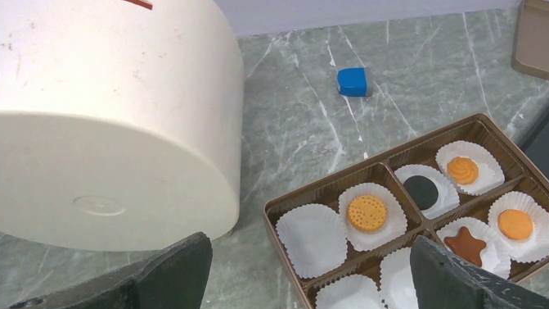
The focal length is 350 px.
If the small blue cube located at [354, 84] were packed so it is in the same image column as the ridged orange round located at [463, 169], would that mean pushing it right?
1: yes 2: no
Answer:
1
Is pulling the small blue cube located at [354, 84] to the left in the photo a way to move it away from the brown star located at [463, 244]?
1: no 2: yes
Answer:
2
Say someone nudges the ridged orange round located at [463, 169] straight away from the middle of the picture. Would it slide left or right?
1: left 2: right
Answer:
2
